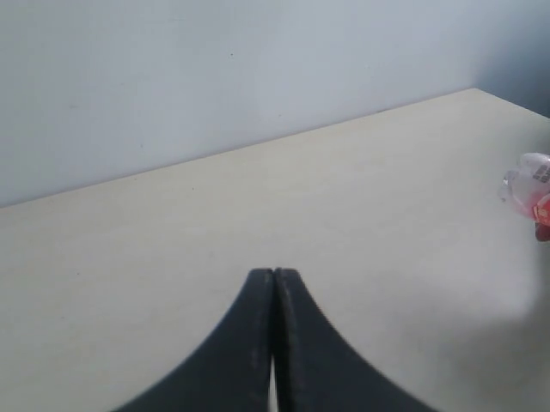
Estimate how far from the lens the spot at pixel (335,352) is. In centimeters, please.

8 centimeters

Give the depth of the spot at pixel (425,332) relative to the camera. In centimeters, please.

44 centimeters

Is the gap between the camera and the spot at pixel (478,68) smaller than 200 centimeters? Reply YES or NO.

YES

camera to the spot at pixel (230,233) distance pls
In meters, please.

0.55 meters

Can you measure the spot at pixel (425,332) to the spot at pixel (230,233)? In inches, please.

10 inches

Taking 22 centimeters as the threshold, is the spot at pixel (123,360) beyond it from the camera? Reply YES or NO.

YES

